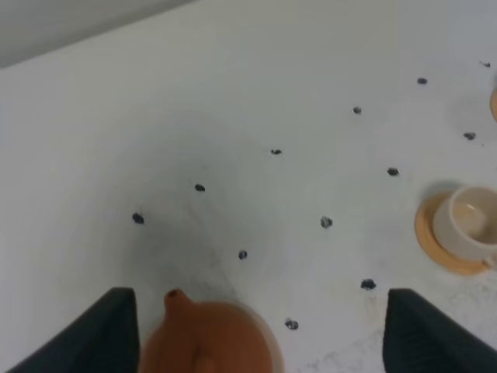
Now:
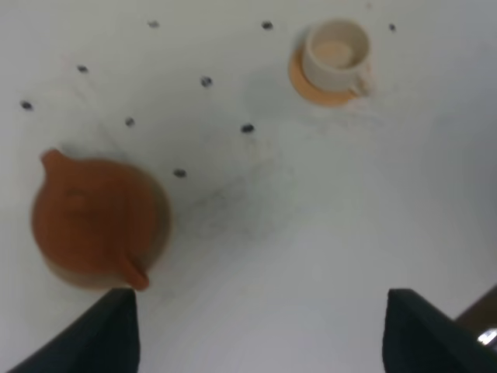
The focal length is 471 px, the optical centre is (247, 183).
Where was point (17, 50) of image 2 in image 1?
[135, 158]
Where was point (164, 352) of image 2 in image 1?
out of view
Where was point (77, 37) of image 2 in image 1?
[197, 155]
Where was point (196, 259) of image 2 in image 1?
out of view
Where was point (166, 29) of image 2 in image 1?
[288, 160]
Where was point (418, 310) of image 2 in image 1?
on the gripper
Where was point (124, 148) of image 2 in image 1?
[234, 284]
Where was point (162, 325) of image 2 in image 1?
out of view
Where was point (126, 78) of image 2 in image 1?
[243, 206]
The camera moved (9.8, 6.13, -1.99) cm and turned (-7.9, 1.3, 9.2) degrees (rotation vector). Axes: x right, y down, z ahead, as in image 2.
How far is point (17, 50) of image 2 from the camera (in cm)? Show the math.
Match in image 1: (135, 158)
Lens distortion: small
With the camera's turn undone = (135, 158) rotated by (7.9, -1.3, -9.2) degrees = (114, 112)
Shift in x = 114 − 17 = 97 px
Pixels from centre = 114 − 247 = -133 px
Depth = (focal length × move right − pixels from centre × move ahead) / shift = (471 × 9.8 − (-133) × (-1.99)) / 97 = (4615.8 − 264.67) / 97 = 4351.13 / 97 = 44.9 cm
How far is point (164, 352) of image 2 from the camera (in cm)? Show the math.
Match in image 1: out of view, so can't triangulate
Depth ≈ 36.5 cm
